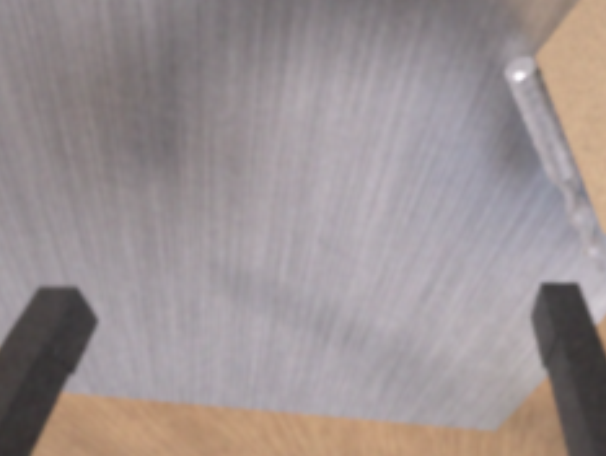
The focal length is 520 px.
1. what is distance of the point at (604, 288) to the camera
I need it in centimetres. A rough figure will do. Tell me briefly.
Roughly 16 centimetres from the viewpoint.
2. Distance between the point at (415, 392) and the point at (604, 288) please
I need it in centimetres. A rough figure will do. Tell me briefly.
Just about 10 centimetres.
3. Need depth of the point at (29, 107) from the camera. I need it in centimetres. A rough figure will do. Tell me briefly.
Looks like 13 centimetres.
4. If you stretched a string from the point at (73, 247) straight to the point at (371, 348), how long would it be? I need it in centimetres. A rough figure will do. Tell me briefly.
10 centimetres or so.
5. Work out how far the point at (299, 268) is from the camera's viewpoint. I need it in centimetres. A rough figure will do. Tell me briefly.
Close to 17 centimetres.
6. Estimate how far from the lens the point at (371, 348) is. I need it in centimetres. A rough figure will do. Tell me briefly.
Estimated at 20 centimetres.
